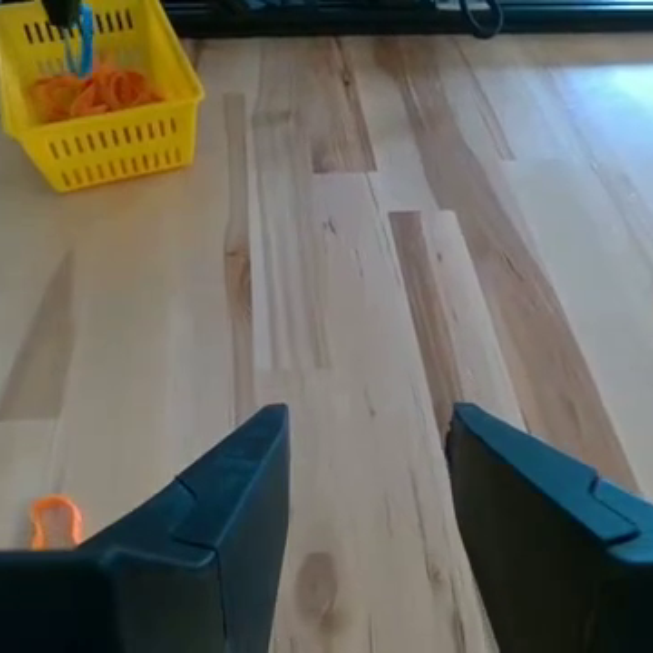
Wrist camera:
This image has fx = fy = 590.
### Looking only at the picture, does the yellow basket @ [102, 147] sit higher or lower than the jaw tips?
The yellow basket @ [102, 147] is higher in the picture.

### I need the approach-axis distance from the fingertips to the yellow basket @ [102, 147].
10.7 in along the approach axis.

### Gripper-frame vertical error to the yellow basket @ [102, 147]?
You'd move 1.3 in up.

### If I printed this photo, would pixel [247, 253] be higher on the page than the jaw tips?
Yes.

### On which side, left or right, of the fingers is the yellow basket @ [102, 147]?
Going by the photo, left.

